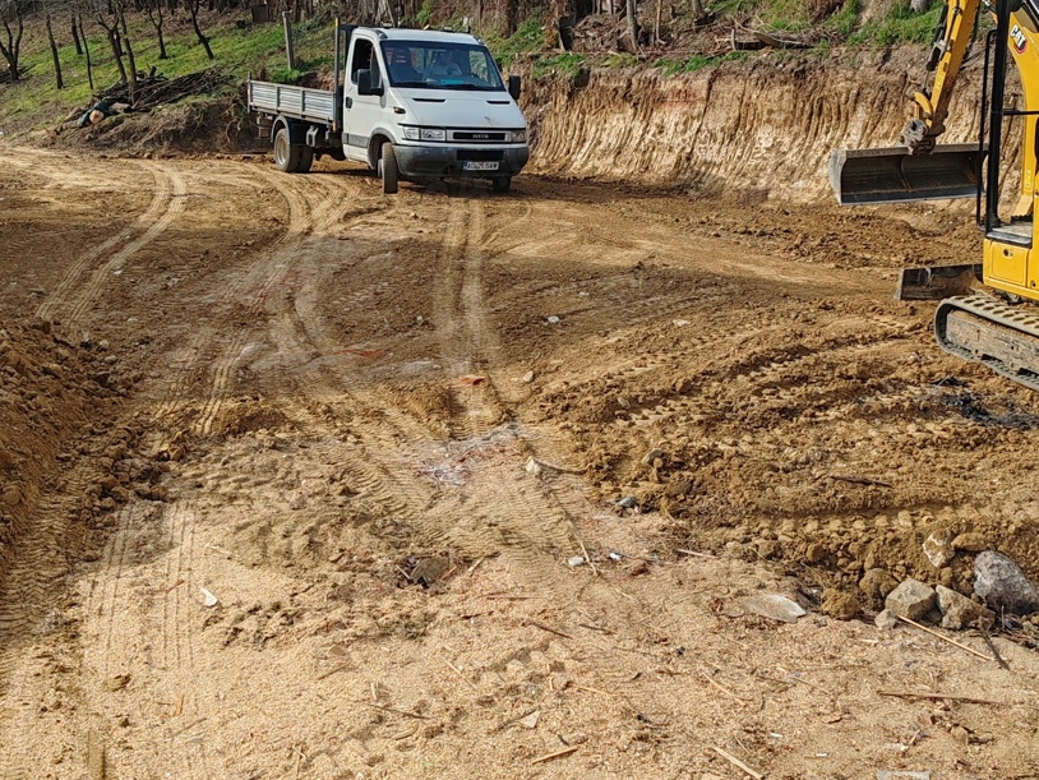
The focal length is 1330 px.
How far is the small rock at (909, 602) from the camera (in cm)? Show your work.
Endpoints: (884, 601), (937, 601)
True span ≈ 15.9 cm
Apparent span = 937 - 884 = 53 px
Depth = focal length * true span / apparent span = 1330 * 15.9 / 53 = 399.0 cm
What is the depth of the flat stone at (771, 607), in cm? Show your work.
Endpoints: (737, 598), (805, 615)
True span ≈ 20.7 cm
Apparent span = sqrt((805 - 737)^2 + (615 - 598)^2) = 70 px
Depth = focal length * true span / apparent span = 1330 * 20.7 / 70 = 393.3 cm
